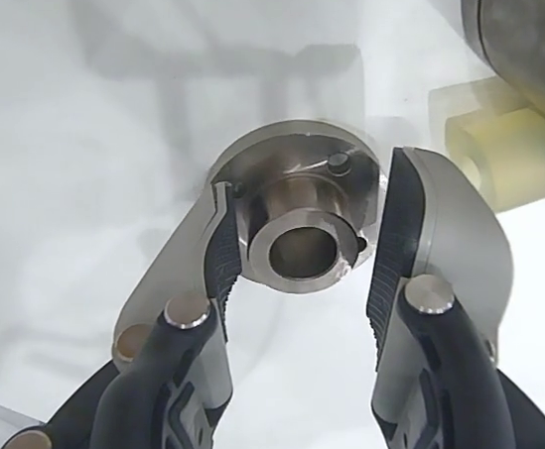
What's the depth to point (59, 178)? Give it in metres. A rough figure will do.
Around 0.15m.

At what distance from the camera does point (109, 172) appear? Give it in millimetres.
The camera is 148mm from point (109, 172).

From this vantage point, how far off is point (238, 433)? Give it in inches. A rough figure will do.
Its depth is about 9in.

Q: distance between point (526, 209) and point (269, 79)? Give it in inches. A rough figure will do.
It comes to 4in.

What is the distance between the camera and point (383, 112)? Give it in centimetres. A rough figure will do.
Close to 14cm.

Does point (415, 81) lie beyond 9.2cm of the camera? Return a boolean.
true

